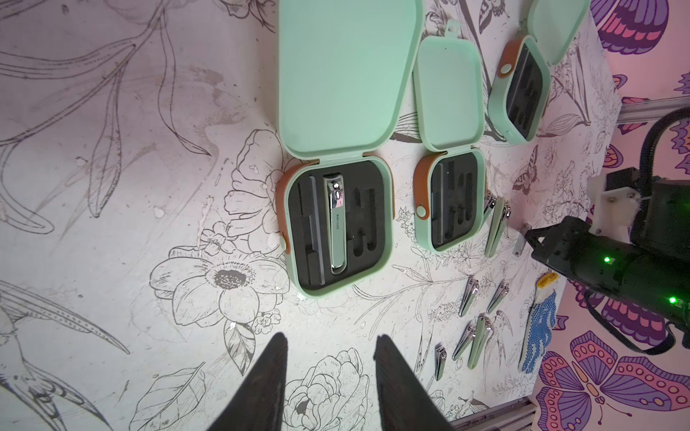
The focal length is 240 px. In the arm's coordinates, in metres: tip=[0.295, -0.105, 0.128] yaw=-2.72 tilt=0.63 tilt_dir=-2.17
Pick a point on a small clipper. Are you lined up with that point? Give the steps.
Small clipper: at (334, 183)
Spot straight below the gripper: (256, 258)
Error right in the image ~ 0.061 m
Error up in the image ~ 0.055 m
Image right, in the arm's axes = (cos(yaw), sin(yaw)) = (cos(-2.72), sin(-2.72)) = (-0.912, -0.409)
Image up, in the arm's axes = (-sin(yaw), cos(yaw)) = (0.409, -0.912)
Move = error right * image right + error up * image up = 0.061 * (-0.912, -0.409) + 0.055 * (0.409, -0.912) = (-0.033, -0.075) m
New position = tip + move = (0.295, -0.105) + (-0.033, -0.075) = (0.262, -0.180) m
Distance to move = sqrt((-0.033)**2 + (-0.075)**2) = 0.082 m
Lined up (within 0.02 m)? 0.082 >= 0.02, so no
